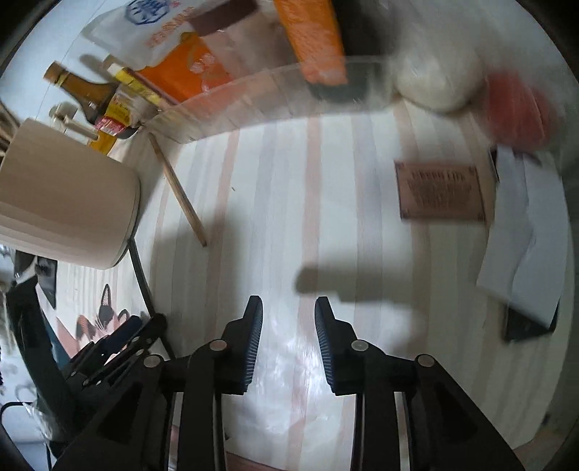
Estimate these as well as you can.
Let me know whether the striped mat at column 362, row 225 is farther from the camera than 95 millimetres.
Yes

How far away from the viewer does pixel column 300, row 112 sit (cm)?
~15.6 centimetres

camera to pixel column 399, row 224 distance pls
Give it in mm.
~122 millimetres

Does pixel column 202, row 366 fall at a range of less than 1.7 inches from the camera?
No

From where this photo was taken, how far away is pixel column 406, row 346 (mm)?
~108 millimetres

